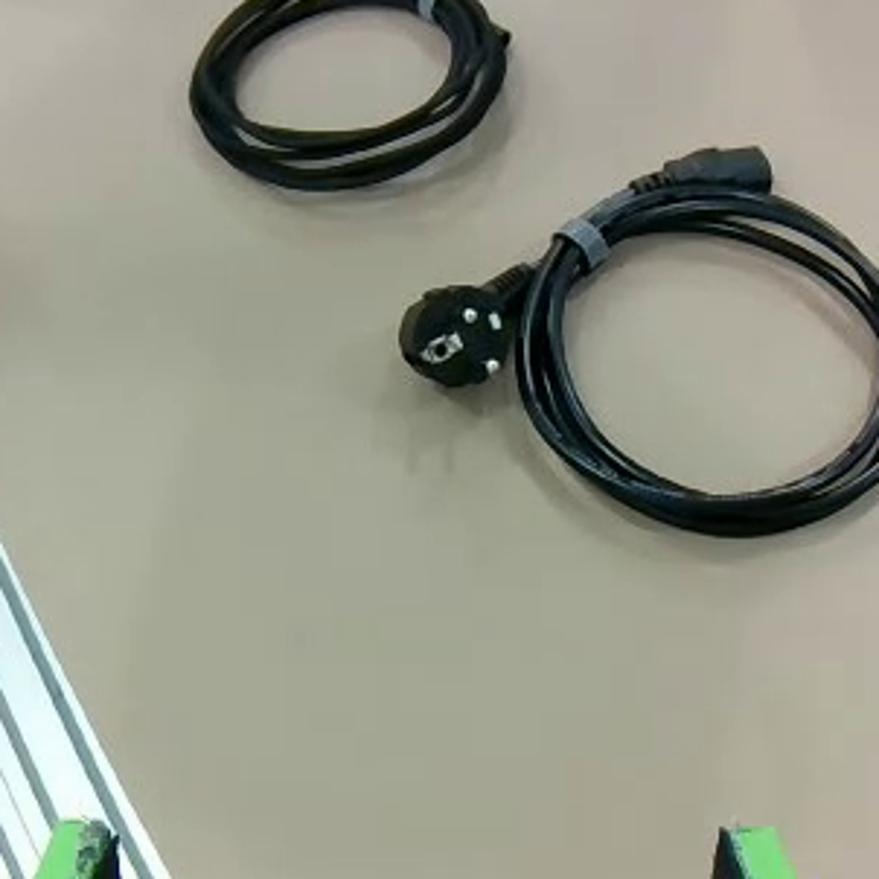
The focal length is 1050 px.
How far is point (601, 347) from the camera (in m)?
0.392
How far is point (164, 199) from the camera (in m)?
0.455
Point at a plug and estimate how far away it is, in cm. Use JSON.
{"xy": [458, 327], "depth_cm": 37.6}
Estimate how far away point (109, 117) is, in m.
0.484
